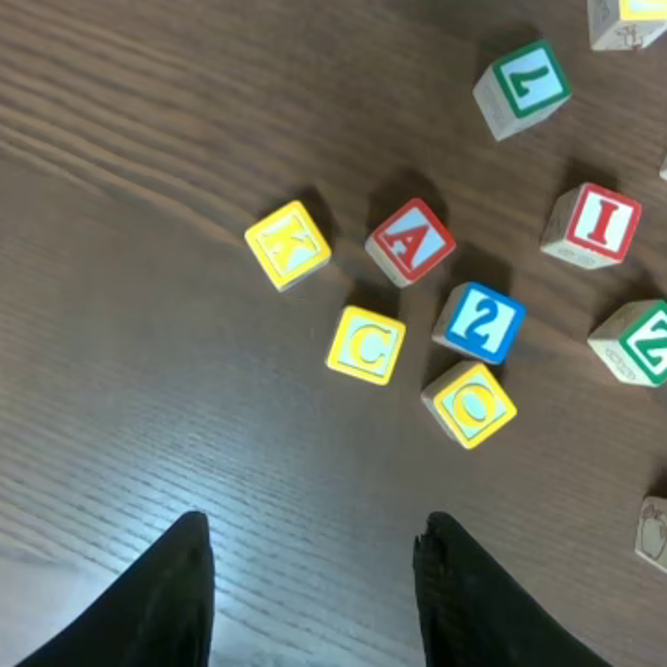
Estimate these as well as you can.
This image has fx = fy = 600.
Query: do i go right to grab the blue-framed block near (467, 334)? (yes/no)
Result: Yes
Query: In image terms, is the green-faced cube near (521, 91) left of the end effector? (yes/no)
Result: No
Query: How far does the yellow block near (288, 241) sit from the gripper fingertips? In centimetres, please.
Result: Approximately 19.4 cm
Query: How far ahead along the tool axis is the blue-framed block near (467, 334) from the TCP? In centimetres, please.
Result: Approximately 17.7 cm
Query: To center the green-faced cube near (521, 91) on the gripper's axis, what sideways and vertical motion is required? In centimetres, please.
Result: Right: 9.8 cm, up: 5.1 cm
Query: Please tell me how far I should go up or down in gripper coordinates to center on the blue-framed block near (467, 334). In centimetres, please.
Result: Down: 4.9 cm
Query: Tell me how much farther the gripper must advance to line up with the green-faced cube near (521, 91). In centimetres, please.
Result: Approximately 22.7 cm
